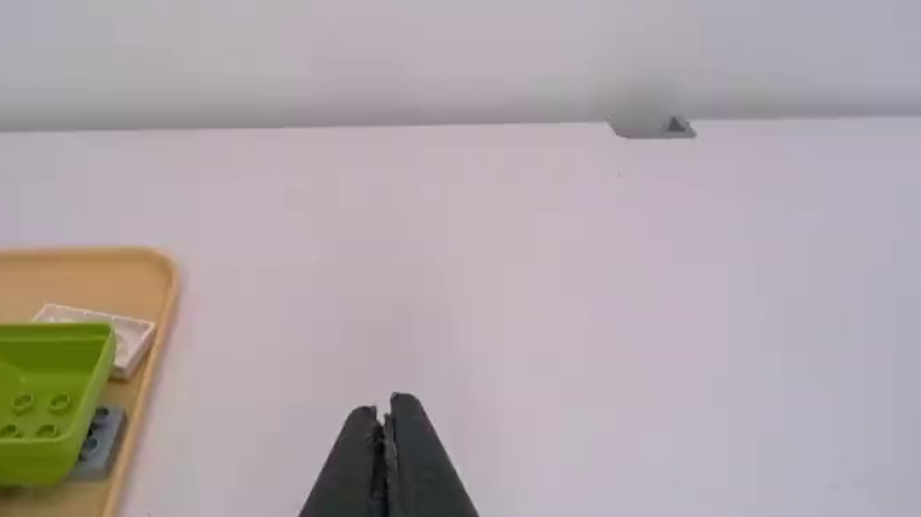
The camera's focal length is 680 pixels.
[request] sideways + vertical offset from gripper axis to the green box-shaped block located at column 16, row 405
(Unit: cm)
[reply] Left 15.5 centimetres, then down 13.4 centimetres.
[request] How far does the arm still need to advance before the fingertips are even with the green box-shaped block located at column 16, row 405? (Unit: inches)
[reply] 5.7 inches.
